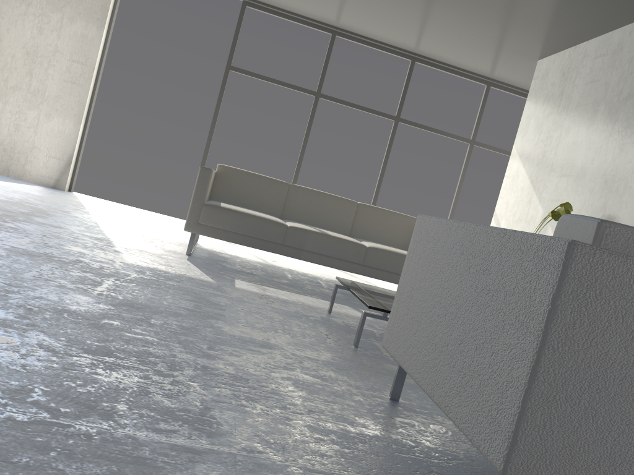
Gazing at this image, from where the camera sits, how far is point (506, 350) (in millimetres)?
1055

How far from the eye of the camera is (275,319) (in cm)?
244

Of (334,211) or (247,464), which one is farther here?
(334,211)

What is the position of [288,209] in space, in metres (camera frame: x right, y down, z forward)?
(-0.22, -0.21, 4.27)

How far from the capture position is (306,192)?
428cm

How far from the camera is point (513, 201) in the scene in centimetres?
521

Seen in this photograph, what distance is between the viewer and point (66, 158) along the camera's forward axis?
5.66m

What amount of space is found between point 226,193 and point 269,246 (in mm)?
738

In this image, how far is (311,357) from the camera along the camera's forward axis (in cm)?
198

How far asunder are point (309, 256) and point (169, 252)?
0.92m

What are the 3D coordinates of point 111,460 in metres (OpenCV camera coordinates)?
(-0.37, 0.40, 0.98)

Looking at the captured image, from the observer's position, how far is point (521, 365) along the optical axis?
100 cm

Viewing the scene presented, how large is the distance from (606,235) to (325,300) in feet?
7.76

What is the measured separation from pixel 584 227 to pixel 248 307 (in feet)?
5.65

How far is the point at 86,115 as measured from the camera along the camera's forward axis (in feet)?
18.9

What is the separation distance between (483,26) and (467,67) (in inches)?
49.2

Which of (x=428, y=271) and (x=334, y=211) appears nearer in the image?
(x=428, y=271)

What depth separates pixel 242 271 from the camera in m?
3.56

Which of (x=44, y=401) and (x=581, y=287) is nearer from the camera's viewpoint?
(x=581, y=287)

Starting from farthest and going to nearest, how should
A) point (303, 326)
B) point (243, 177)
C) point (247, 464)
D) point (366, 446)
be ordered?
point (243, 177) > point (303, 326) > point (366, 446) > point (247, 464)

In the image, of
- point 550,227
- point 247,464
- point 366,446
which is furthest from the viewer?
point 550,227

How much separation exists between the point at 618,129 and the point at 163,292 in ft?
11.3

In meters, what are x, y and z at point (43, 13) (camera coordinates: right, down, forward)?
(-2.74, -2.24, 5.49)
